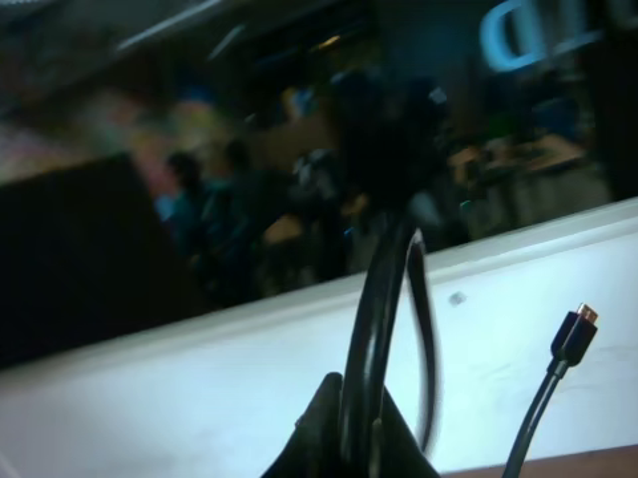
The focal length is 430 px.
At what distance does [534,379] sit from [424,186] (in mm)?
348

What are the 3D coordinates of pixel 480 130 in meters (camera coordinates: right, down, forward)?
(0.238, -0.159, 0.616)

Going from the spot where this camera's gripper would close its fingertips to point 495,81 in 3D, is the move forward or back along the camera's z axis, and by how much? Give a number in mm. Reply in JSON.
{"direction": "forward", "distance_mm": 495}

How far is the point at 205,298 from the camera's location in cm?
81.3

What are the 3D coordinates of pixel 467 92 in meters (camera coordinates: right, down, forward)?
(0.214, -0.211, 0.603)

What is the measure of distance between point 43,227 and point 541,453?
0.968 m

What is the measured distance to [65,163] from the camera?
78.3 cm

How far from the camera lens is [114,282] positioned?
2.767 ft

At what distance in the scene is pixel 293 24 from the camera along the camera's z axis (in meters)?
0.629

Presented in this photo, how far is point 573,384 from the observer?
635 millimetres

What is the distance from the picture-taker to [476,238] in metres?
0.667

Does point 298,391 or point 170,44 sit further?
point 298,391

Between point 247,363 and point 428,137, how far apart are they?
0.479 meters

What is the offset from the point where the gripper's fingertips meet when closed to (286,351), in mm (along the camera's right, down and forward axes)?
(-61, 153, 634)

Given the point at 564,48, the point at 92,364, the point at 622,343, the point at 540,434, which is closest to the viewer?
the point at 564,48

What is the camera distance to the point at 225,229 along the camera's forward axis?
76.0cm

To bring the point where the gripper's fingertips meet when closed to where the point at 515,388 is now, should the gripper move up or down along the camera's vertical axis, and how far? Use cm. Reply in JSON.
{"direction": "down", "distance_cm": 20.4}

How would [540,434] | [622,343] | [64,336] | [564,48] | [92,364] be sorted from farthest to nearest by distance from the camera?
[64,336] > [92,364] > [540,434] > [622,343] > [564,48]

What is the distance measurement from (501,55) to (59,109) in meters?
0.706

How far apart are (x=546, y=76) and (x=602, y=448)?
0.595m

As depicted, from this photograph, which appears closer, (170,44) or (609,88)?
(609,88)

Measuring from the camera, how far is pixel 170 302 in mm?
832

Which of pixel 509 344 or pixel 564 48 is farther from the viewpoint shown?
pixel 509 344

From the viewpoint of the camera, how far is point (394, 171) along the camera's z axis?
0.666 meters

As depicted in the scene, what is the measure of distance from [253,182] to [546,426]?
2.054 ft

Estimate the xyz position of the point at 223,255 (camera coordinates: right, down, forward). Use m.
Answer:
(-0.165, 0.029, 0.778)

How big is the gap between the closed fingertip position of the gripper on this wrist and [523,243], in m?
0.579
